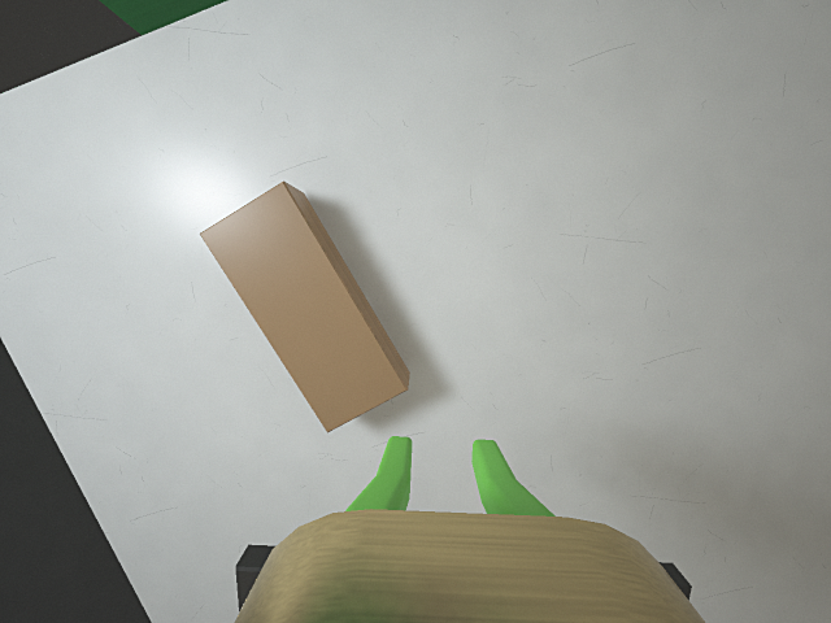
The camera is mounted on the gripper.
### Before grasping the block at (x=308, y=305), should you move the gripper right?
No.

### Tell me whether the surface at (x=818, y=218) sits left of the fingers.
No.

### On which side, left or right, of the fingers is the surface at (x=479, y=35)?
right

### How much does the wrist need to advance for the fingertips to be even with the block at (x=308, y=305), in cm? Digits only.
7.9

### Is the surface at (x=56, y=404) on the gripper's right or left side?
left

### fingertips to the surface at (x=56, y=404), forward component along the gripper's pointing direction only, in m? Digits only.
0.110

